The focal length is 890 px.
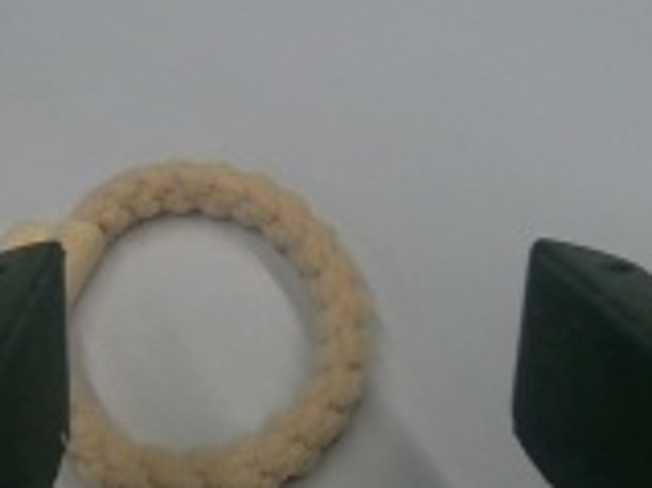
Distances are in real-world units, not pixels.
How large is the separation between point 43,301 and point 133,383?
1.99 inches

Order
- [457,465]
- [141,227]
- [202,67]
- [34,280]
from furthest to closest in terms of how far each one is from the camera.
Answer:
[202,67]
[141,227]
[457,465]
[34,280]

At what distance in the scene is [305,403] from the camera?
0.126 meters

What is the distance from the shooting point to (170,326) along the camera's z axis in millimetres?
138

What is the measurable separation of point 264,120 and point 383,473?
2.84 inches

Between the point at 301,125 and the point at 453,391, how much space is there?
0.060 meters

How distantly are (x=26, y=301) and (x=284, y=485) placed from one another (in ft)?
0.182

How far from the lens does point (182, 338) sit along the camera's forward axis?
0.136 m

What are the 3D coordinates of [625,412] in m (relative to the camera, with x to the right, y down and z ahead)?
(0.025, 0.015, 0.081)

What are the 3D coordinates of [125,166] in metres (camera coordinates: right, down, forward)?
(-0.037, -0.014, 0.159)

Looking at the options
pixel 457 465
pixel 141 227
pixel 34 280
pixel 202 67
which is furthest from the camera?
pixel 202 67

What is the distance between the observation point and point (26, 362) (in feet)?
0.251

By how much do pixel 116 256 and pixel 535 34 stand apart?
95mm

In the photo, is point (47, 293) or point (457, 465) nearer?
point (47, 293)

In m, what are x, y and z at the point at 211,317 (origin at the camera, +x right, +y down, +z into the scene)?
(-0.018, 0.012, 0.139)

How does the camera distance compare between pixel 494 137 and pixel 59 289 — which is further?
pixel 494 137

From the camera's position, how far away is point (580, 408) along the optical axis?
0.285 feet

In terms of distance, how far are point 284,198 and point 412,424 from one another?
0.042 metres

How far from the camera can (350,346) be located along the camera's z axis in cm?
13.1

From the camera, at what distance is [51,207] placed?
0.500 ft

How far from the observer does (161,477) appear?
0.116 metres

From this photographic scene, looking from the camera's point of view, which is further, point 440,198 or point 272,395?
point 440,198

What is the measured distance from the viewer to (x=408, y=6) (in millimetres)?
190
